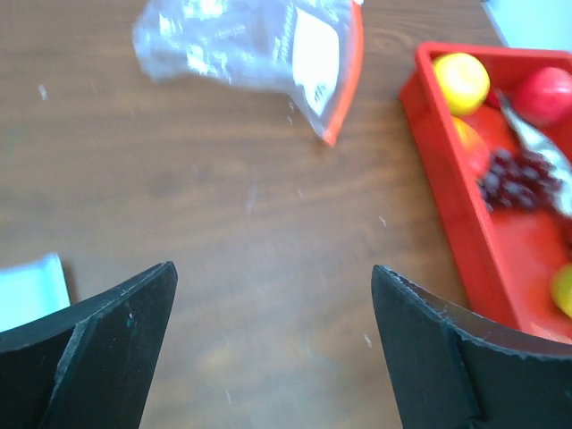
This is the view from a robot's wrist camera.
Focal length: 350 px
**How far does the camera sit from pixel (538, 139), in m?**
0.492 metres

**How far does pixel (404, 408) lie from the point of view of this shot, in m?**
0.106 metres

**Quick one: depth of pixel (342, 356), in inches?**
13.9 inches

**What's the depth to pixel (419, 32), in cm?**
55.6 centimetres

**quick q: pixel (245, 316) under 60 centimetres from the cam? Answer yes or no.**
yes

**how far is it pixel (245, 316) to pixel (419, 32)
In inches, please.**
20.3 inches

